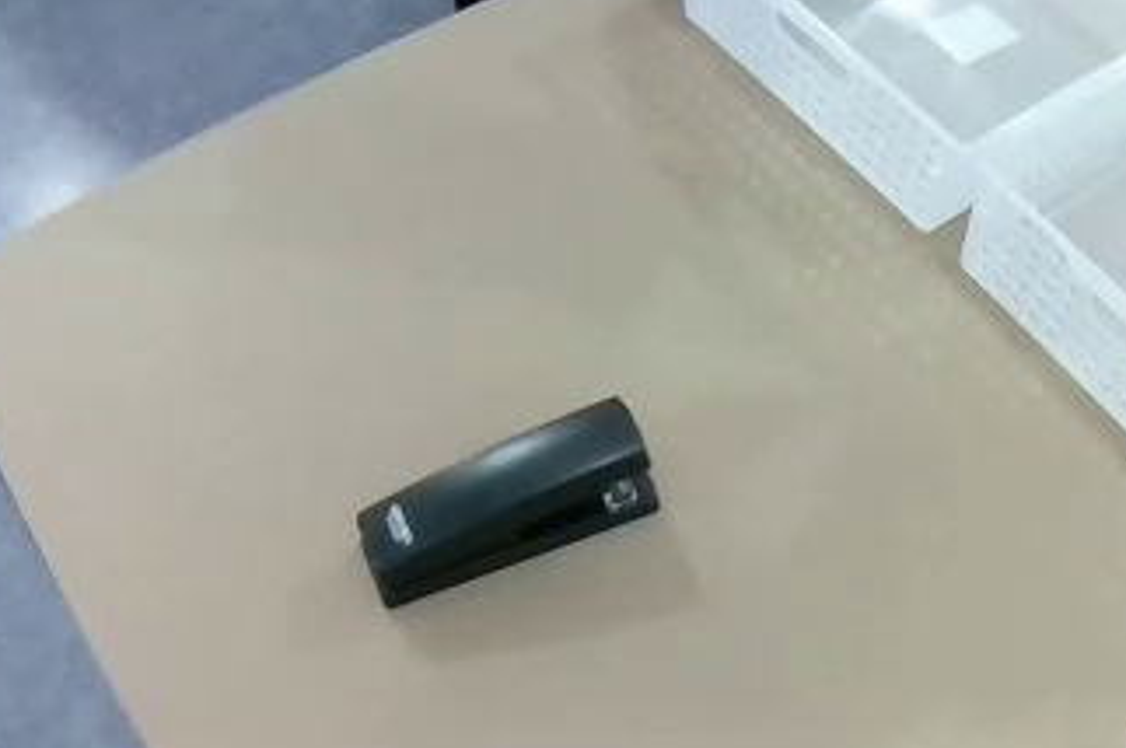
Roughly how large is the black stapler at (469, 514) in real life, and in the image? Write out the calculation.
Actual size ≈ 11.4 cm
Opposite edges: (364, 553), (643, 451)
Apparent size = √((643 - 364)² + (553 - 451)²) = 297 px
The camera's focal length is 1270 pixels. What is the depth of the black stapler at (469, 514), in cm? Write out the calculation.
Distance from the camera = focal length · actual size / apparent size = 1270 · 11.4 / 297 = 48.7 cm
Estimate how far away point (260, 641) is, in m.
0.480
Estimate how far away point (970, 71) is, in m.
0.679
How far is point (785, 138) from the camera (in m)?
0.641
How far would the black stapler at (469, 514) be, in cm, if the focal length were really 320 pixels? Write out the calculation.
Distance from the camera = focal length · actual size / apparent size = 320 · 11.4 / 297 = 12.3 cm
